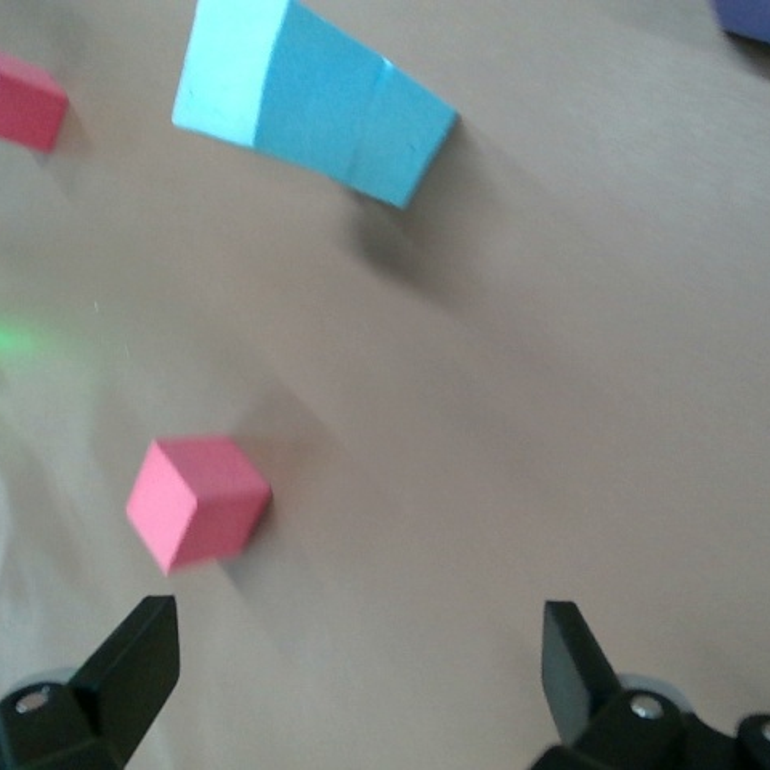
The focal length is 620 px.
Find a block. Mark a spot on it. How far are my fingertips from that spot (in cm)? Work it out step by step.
Where the fingertips would meet: at (365, 613), depth ≈ 16.4 cm
Block: at (198, 501), depth ≈ 36.6 cm
Forward = object depth - fingertip depth = 36.6 - 16.4 = 20.2 cm
Right of the fingertips ≈ -11.2 cm
Down from the fingertips ≈ 0.7 cm
Distance = √(forward² + right² + down²) = √(20.2² + (-11.2)² + 0.7²) = 23.1 cm
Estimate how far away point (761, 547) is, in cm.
25.3
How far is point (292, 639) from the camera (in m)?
0.412
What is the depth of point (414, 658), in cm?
35.4
